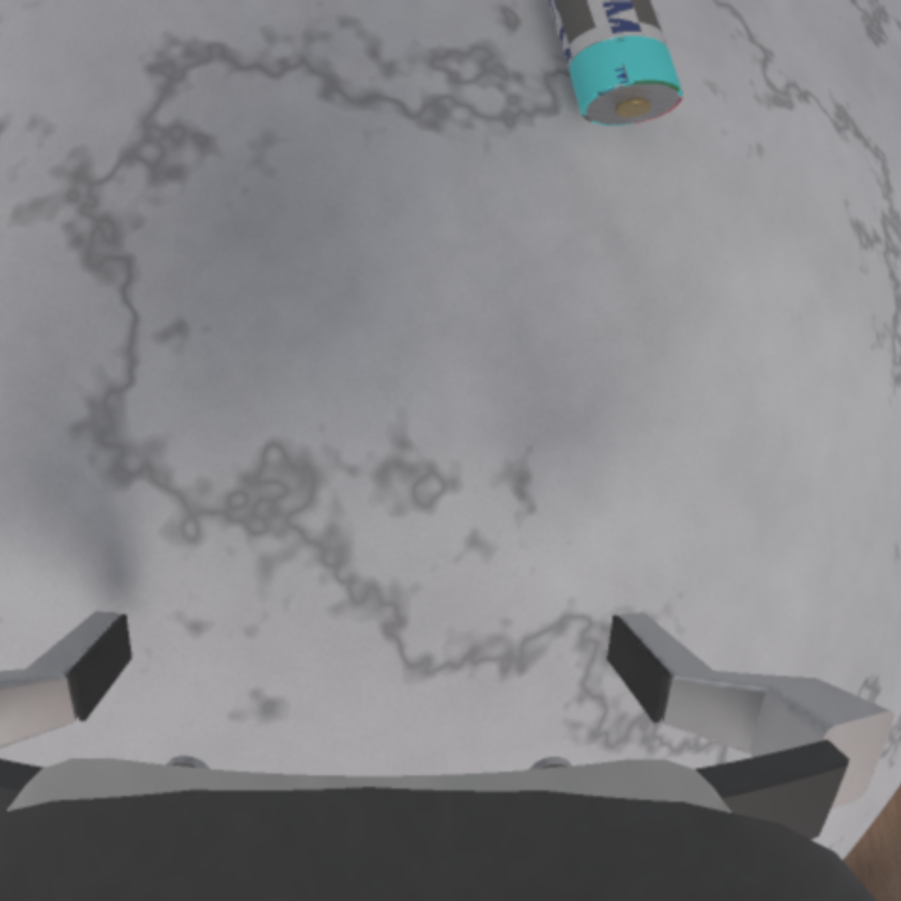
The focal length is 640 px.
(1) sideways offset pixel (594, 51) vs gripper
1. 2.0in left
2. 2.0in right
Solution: 2.
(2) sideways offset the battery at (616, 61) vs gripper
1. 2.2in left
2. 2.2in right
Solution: 2.
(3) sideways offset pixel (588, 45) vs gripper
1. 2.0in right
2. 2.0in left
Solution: 1.
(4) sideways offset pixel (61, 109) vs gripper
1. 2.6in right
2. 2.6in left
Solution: 2.
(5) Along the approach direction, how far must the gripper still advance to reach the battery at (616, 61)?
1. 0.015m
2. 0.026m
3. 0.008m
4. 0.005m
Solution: 2.
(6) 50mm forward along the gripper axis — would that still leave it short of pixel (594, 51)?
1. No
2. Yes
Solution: 1.
